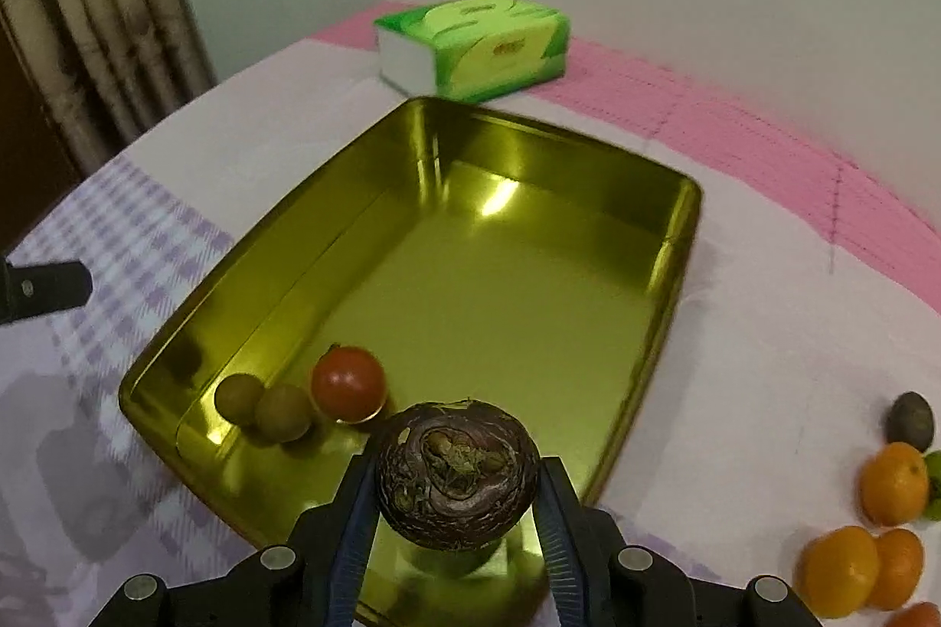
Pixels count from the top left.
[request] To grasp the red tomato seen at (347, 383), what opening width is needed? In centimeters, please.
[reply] Close to 3.1 centimeters.
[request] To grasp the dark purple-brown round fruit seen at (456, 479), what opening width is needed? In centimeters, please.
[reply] Close to 3.9 centimeters.
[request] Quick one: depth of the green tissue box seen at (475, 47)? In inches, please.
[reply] 11.5 inches.
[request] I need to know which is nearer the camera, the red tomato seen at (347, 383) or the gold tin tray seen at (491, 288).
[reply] It's the red tomato.
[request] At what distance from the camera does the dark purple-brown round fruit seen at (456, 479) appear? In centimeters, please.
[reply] The depth is 10.6 centimeters.
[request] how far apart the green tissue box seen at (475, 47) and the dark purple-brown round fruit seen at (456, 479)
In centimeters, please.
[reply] Just about 30.9 centimeters.
